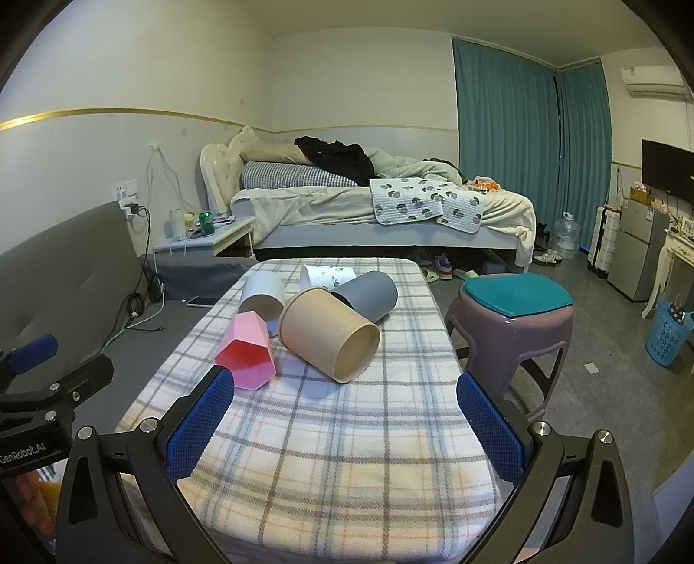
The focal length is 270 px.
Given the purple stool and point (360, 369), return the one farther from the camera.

purple stool

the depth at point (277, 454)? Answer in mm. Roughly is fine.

206

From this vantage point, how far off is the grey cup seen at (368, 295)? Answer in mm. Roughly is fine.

354

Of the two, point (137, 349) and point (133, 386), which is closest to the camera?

point (133, 386)

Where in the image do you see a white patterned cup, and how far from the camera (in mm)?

(327, 274), 424 mm

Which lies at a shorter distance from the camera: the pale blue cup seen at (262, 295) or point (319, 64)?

pale blue cup seen at (262, 295)

